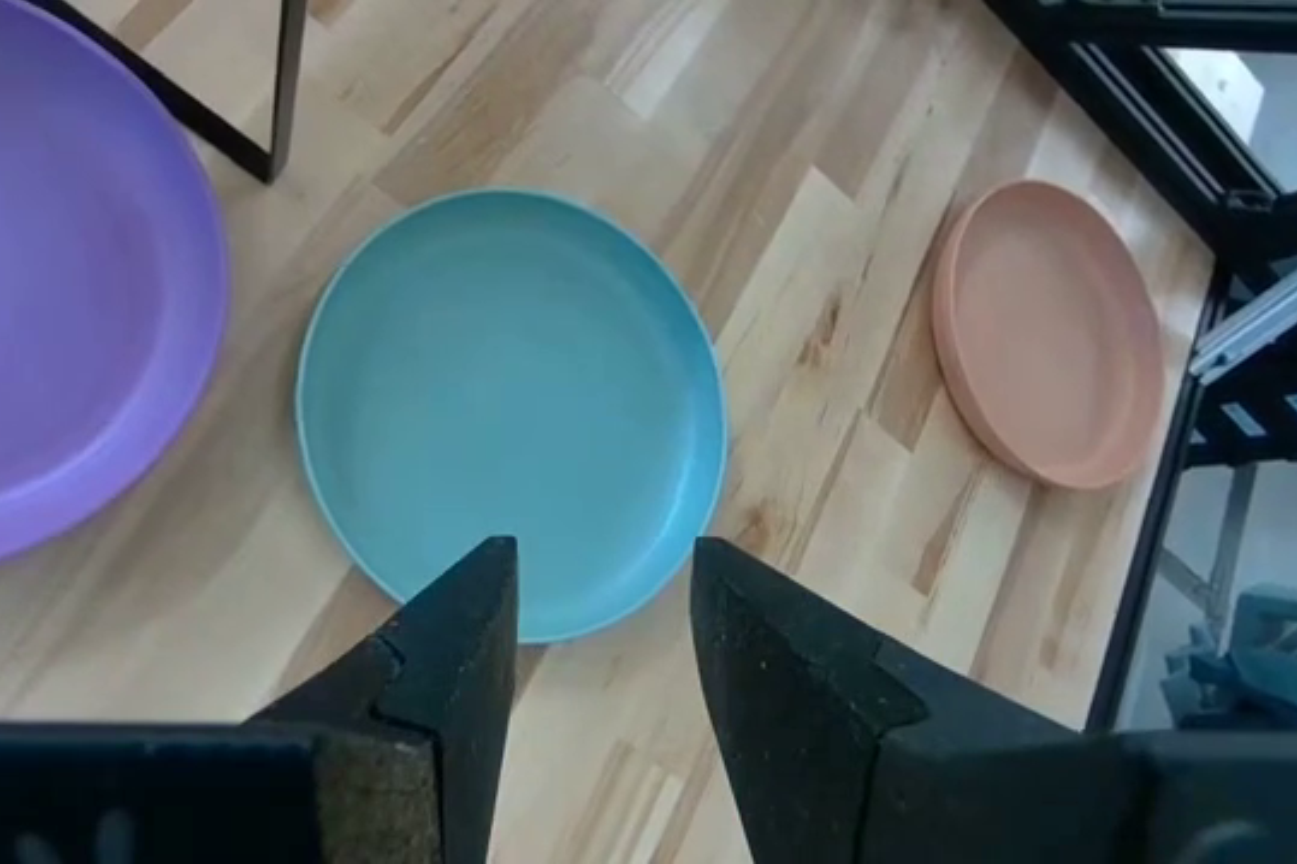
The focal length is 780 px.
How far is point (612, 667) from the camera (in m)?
0.337
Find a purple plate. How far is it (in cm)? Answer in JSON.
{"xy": [1, 263], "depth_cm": 26.6}
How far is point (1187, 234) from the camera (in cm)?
56.2
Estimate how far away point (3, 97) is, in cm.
26.7
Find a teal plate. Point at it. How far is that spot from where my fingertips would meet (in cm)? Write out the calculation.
Where the fingertips would meet: at (616, 574), depth: about 11.0 cm
Teal plate: at (516, 407), depth: about 33.4 cm
Ahead = object depth - fingertip depth = 33.4 - 11.0 = 22.4 cm
Right of the fingertips: about -2.2 cm
Down from the fingertips: about -3.2 cm
Total distance = sqrt(ahead^2 + right^2 + down^2) = sqrt(22.4^2 + (-2.2)^2 + (-3.2)^2) = 22.7 cm
